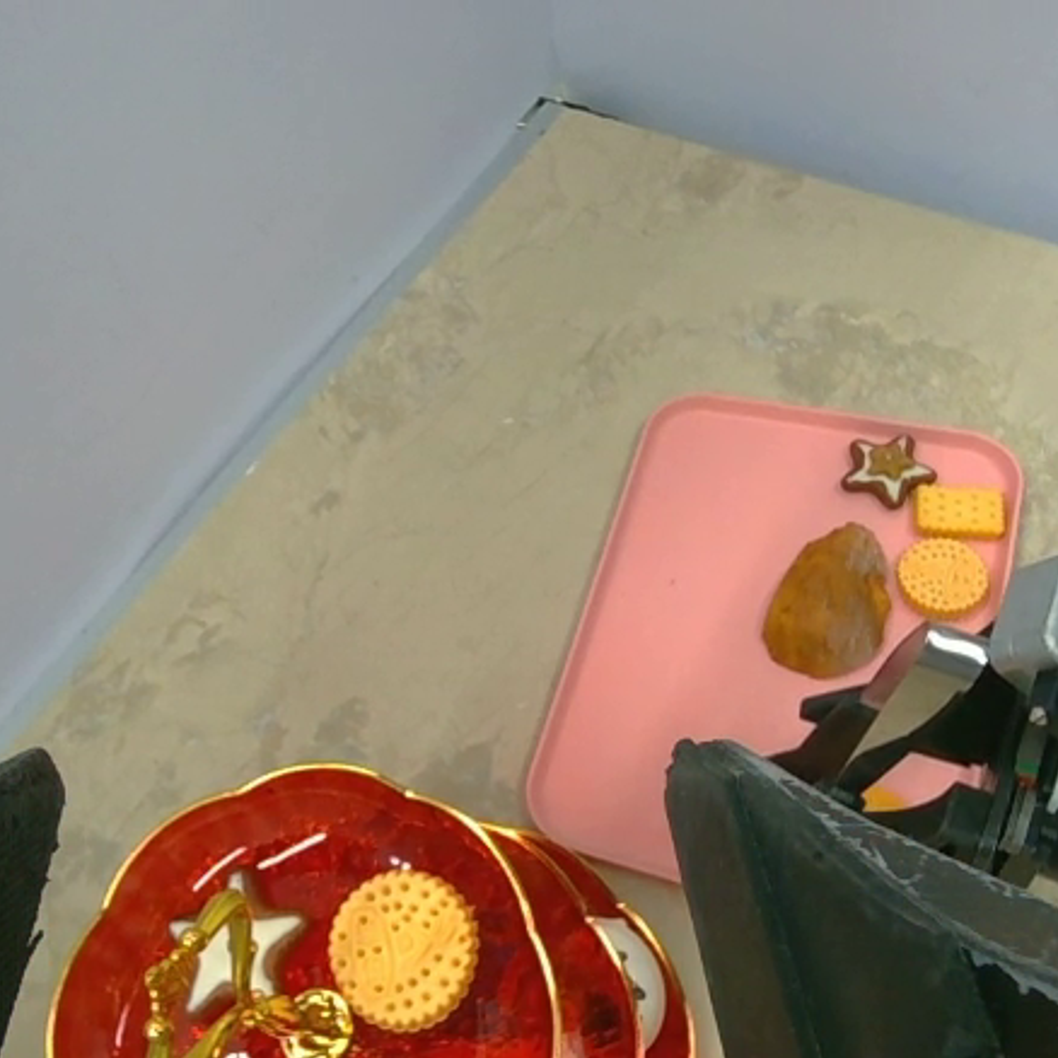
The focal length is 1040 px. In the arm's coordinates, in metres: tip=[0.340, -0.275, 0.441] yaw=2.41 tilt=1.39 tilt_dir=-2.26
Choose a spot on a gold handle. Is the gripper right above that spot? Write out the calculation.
Gold handle: pixel (310, 1020)
Going straight down, the gripper lands at: (556, 999)
Error right in the picture ≈ -0.078 m
Error up in the picture ≈ -0.001 m
Picture right, in the arm's axes = (cos(yaw), sin(yaw)) = (cos(2.41), sin(2.41)) = (-0.744, 0.668)
Picture up, in the arm's axes = (-sin(yaw), cos(yaw)) = (-0.668, -0.744)
Move = error right * picture right + error up * picture up = -0.078 * (-0.744, 0.668) + (-0.001) * (-0.668, -0.744) = (0.059, -0.051) m
Goal = tip + move = (0.340, -0.275) + (0.059, -0.051) = (0.399, -0.326) m
Length of the move = sqrt(0.059^2 + (-0.051)^2) = 0.078 m
Lined up (within 0.02 m)? 0.078 >= 0.02, so no
